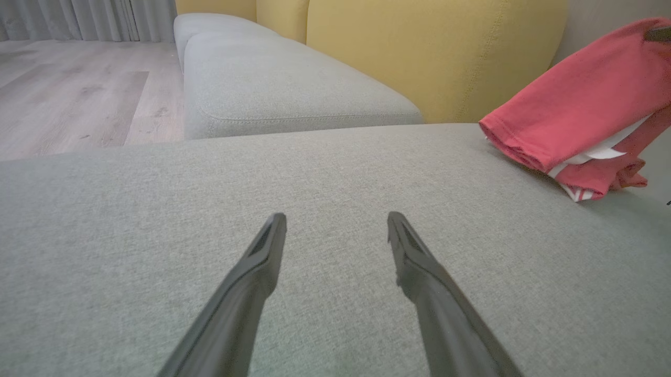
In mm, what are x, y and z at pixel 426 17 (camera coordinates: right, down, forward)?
(245, -485, 669)

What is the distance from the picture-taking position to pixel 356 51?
97.4 cm

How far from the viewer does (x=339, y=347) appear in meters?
0.126

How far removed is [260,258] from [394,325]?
9.6 cm

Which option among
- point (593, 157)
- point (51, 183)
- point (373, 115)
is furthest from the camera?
point (373, 115)

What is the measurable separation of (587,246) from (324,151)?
0.268 meters

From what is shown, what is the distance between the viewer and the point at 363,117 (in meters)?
0.564

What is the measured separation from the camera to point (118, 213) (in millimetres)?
176

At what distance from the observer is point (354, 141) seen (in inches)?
13.16

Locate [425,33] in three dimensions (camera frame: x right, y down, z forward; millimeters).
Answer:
(245, -447, 680)

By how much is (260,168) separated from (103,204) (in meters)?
0.121

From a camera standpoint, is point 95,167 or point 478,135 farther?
point 478,135

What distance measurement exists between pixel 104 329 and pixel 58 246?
2.91 inches

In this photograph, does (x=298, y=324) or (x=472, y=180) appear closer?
(x=298, y=324)

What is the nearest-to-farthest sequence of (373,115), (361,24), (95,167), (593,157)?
(95,167)
(593,157)
(373,115)
(361,24)

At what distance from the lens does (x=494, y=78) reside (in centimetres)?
60.6

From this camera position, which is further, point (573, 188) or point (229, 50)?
point (229, 50)

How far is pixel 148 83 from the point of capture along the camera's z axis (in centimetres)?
152.8

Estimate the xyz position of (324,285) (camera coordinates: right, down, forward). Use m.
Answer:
(-0.006, 0.051, 0.151)

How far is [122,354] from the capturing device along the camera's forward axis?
0.361ft

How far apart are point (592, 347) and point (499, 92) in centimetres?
66.5

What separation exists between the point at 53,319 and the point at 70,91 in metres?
1.848

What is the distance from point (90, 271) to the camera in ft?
0.453
